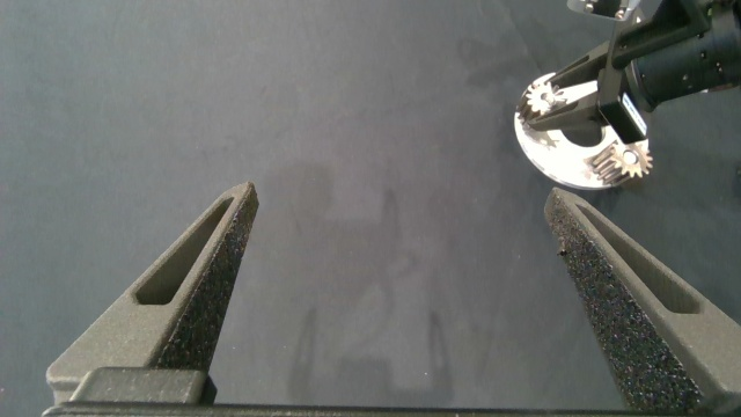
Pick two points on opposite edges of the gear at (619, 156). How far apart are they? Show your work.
Physical size ≈ 3.5 cm
Edge pixels: (614, 142), (627, 178)
Size in the image = √((627 − 614)² + (178 − 142)²) = 38 px
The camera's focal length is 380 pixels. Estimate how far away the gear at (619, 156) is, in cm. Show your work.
Distance from the camera = focal length × physical size ÷ size in the image = 380 × 3.5 ÷ 38 = 35.0 cm
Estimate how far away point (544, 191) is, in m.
0.360
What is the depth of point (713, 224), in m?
0.357
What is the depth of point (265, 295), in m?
0.319
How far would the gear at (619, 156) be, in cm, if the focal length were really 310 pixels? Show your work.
Distance from the camera = focal length × physical size ÷ size in the image = 310 × 3.5 ÷ 38 = 28.6 cm
